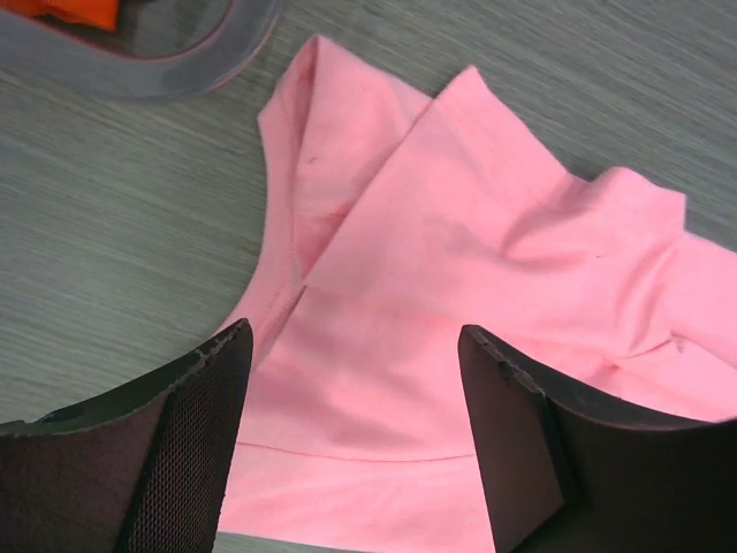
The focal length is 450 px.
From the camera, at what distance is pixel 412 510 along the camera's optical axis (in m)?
0.231

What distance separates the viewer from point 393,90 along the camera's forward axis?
0.680 ft

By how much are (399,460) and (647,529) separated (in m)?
0.171

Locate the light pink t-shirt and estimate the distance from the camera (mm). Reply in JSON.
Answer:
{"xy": [439, 266], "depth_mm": 209}

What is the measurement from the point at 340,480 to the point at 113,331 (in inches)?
5.06

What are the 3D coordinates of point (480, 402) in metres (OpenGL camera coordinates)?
(0.031, -0.034, -0.124)

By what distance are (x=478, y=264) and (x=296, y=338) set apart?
91mm

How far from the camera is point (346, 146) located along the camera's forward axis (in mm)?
205

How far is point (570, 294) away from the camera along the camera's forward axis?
227 millimetres

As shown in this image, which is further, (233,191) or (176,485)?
(233,191)

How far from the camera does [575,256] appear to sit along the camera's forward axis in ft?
0.755

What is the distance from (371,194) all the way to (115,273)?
0.403ft

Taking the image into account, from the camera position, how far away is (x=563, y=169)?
0.774 feet

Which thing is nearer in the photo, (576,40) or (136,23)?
(136,23)

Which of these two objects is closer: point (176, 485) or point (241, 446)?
point (176, 485)

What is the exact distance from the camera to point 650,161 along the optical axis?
25.4cm

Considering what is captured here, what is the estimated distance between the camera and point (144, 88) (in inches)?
4.90

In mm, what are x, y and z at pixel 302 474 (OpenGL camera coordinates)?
(-32, -91, -211)
